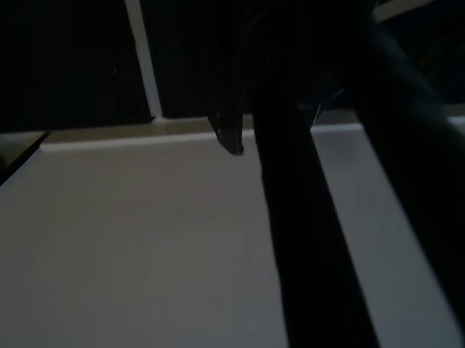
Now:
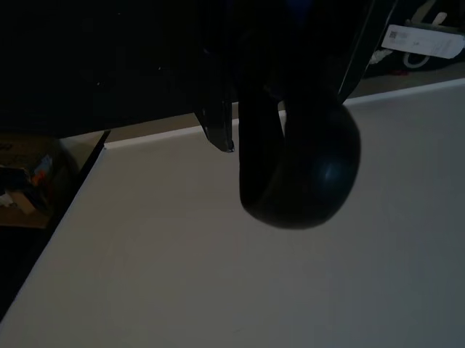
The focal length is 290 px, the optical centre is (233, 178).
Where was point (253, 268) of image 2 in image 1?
[179, 293]
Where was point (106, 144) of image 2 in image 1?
[43, 146]
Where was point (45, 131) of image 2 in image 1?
out of view
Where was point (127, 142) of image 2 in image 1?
[66, 146]
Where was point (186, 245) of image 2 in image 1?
[103, 261]
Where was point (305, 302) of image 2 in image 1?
[234, 338]
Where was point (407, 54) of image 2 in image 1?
hidden
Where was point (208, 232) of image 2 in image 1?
[134, 247]
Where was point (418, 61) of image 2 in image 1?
hidden
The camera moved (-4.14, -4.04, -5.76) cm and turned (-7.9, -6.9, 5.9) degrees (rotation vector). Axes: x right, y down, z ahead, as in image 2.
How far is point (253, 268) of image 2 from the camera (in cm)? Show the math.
In image 1: (179, 293)
Lens distortion: small
Corrected for the turn = (179, 293) rotated by (7.9, 6.9, -5.9) degrees = (225, 251)
Disparity in x = 225 - 253 = -28 px
Pixels from centre = 225 - 233 = -8 px
Depth = (focal length * move right - pixels from centre * move ahead) / disparity = (290 * (-4.14) - (-8) * (-5.76)) / (-28) = (-1200.6 - 46.08) / (-28) = -1246.68 / (-28) = 44.5 cm
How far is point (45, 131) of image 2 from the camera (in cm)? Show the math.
In image 1: out of view, so can't triangulate
Depth ≈ 84.2 cm
